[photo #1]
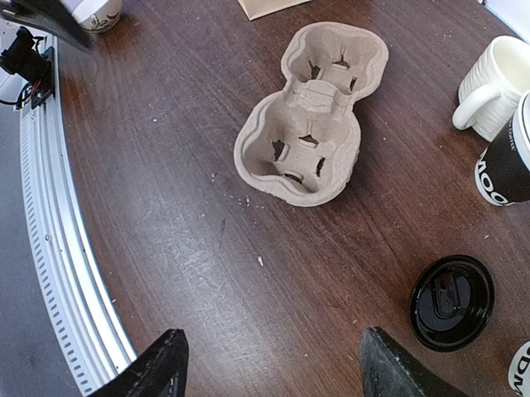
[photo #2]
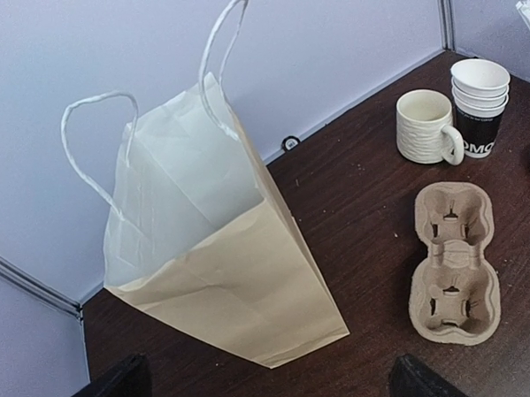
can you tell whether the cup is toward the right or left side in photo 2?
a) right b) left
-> a
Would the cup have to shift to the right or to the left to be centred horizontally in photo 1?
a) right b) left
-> b
